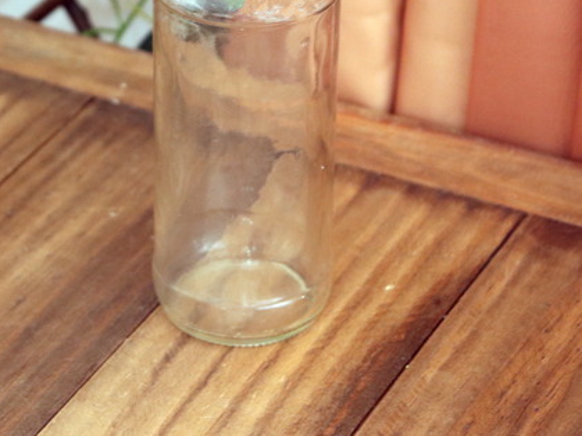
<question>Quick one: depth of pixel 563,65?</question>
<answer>From where the picture was taken, pixel 563,65 is about 87.3 cm away.</answer>
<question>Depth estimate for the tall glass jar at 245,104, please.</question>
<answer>The camera's distance to the tall glass jar at 245,104 comes out to 81.9 cm.</answer>
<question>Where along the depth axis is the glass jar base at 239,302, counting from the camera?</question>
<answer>The glass jar base at 239,302 sits 82.1 cm from the camera.</answer>
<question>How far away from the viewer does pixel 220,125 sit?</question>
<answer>The camera sees pixel 220,125 at a depth of 82.3 cm.</answer>
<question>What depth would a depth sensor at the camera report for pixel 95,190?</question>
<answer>From the viewpoint of this photo, pixel 95,190 is 88.8 cm away.</answer>
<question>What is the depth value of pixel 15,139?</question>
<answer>In this image, the depth of pixel 15,139 is roughly 91.8 cm.</answer>
